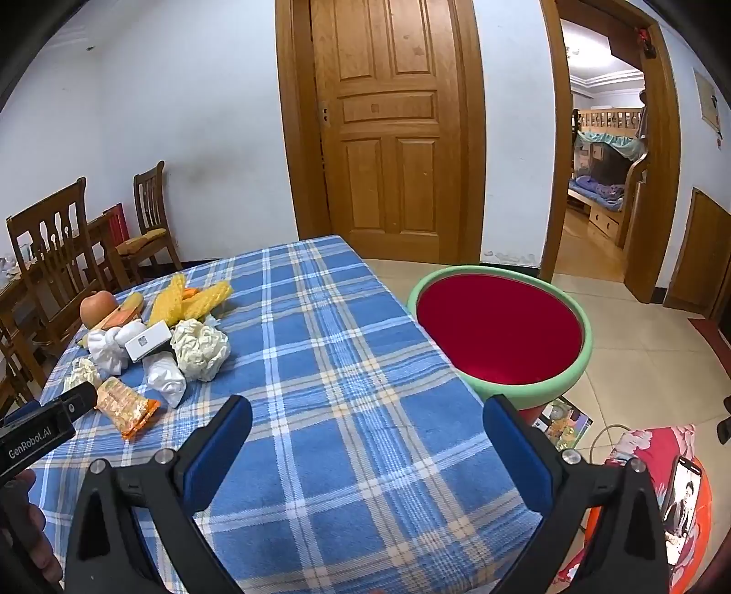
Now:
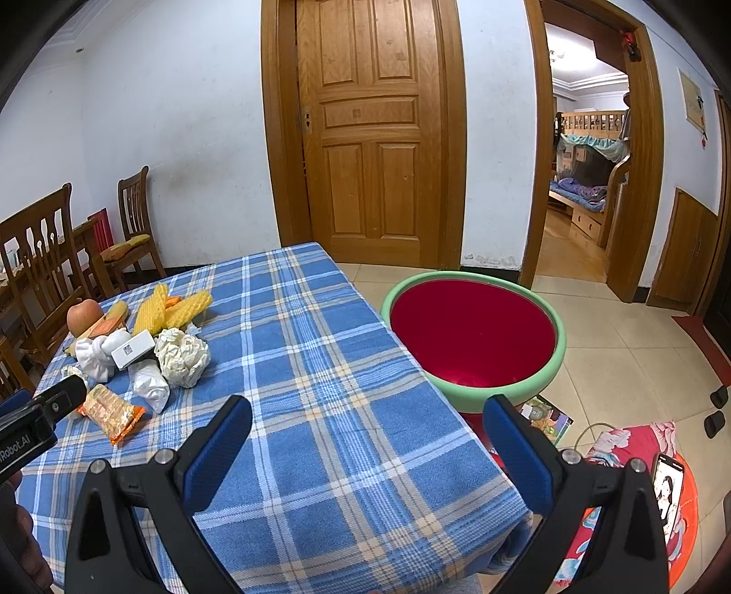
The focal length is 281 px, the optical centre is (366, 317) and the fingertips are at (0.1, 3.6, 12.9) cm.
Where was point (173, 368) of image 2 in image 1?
[191, 360]
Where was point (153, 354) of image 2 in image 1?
[169, 346]
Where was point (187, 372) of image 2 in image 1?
[205, 365]
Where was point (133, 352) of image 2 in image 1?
[148, 344]
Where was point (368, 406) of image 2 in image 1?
[398, 402]
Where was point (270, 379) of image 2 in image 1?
[293, 374]
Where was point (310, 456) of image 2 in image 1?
[337, 455]
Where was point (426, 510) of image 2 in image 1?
[460, 513]
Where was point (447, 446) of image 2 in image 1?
[480, 444]
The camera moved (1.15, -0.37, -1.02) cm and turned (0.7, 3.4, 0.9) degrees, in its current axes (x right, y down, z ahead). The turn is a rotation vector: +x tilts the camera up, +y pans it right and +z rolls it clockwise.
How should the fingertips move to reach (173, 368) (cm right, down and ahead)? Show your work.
In image 1: (191, 360)
Lens distortion: too large to triangulate
Estimated depth ~ 20.1 cm
Right of the camera ~ -16.9 cm
Down from the camera ~ 4.4 cm
From the fingertips = (right, down, depth) - fingertips = (-16.9, 4.4, 20.1) - (0.1, 3.6, 12.9) = (-17.0, 0.8, 7.2) cm
Between the fingers? no
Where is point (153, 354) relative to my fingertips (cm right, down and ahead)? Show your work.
In image 1: (169, 346)
Lens distortion: too large to triangulate
Estimated depth ~ 22.3 cm
Right of the camera ~ -21.7 cm
Down from the camera ~ 3.7 cm
From the fingertips = (right, down, depth) - fingertips = (-21.7, 3.7, 22.3) - (0.1, 3.6, 12.9) = (-21.8, 0.1, 9.4) cm
Between the fingers? no
